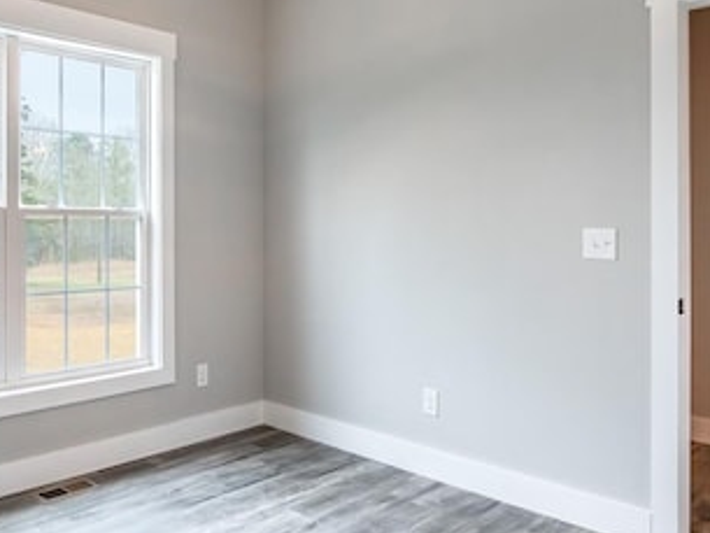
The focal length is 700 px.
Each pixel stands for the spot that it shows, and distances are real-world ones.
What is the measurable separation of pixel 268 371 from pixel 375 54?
199 cm

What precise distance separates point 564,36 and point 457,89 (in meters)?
0.54

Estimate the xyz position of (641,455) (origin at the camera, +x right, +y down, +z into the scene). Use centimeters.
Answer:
(109, 72, 305)

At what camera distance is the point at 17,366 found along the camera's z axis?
3.15 metres

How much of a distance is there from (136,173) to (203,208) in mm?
459

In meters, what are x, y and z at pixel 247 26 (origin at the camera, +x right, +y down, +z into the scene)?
(-0.66, -1.48, 4.15)

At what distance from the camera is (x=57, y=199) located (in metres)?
3.29

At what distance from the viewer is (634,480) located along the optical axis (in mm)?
3070

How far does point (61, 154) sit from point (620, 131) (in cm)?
253

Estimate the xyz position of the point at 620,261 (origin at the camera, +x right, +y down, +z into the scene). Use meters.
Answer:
(1.04, -0.03, 3.04)

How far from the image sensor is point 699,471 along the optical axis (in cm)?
394

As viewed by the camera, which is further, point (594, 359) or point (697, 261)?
point (697, 261)

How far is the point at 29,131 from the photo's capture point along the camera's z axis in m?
3.15

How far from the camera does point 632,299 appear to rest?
9.92 ft

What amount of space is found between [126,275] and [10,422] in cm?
95

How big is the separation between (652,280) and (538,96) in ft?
2.97

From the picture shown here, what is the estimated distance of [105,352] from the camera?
11.8 feet

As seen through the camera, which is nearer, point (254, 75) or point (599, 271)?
point (599, 271)

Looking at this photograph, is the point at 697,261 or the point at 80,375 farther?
the point at 697,261

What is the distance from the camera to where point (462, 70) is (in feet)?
11.3

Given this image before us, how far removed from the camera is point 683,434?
2959mm
